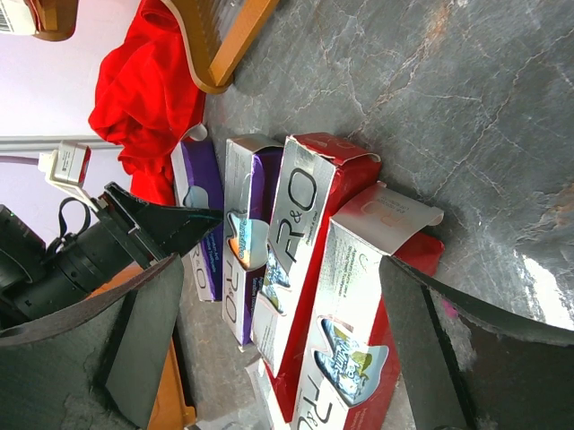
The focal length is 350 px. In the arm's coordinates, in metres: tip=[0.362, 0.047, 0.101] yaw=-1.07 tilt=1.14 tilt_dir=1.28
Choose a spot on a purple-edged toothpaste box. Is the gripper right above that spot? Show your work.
Purple-edged toothpaste box: at (195, 169)
Where the gripper would land: (366, 247)
Error right in the image ≈ -0.272 m
Error up in the image ≈ 0.032 m
Image right, in the arm's axes = (cos(yaw), sin(yaw)) = (cos(-1.07), sin(-1.07)) = (0.480, -0.877)
Image up, in the arm's axes = (-sin(yaw), cos(yaw)) = (0.877, 0.480)
Move = error right × image right + error up × image up = -0.272 × (0.480, -0.877) + 0.032 × (0.877, 0.480) = (-0.102, 0.254) m
Goal = tip + move = (0.362, 0.047) + (-0.102, 0.254) = (0.260, 0.301) m
Length of the move = √((-0.102)² + 0.254²) = 0.274 m
Lined up (within 0.02 m)? 0.274 ≥ 0.02, so no
